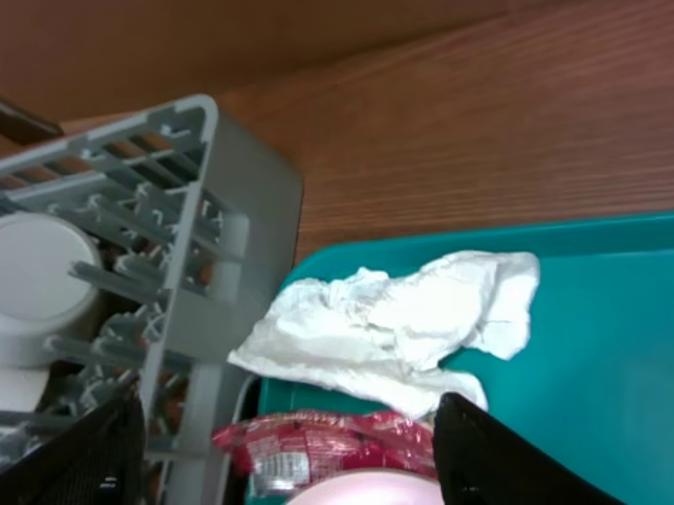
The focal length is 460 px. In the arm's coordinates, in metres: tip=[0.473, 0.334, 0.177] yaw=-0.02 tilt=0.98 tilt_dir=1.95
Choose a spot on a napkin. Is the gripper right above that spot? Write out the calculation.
Napkin: at (407, 327)
Going straight down, the gripper lands at: (462, 446)
Offset right in the image ≈ -0.015 m
Offset up in the image ≈ 0.058 m
Image right, in the arm's axes = (cos(yaw), sin(yaw)) = (cos(-0.02), sin(-0.02)) = (1.000, -0.020)
Image up, in the arm's axes = (-sin(yaw), cos(yaw)) = (0.020, 1.000)
Move = offset right × image right + offset up × image up = -0.015 × (1.000, -0.020) + 0.058 × (0.020, 1.000) = (-0.014, 0.058) m
Target = tip + move = (0.473, 0.334) + (-0.014, 0.058) = (0.459, 0.392) m
Distance to move = √((-0.014)² + 0.058²) = 0.060 m
Lined up (within 0.02 m)? 0.060 ≥ 0.02, so no
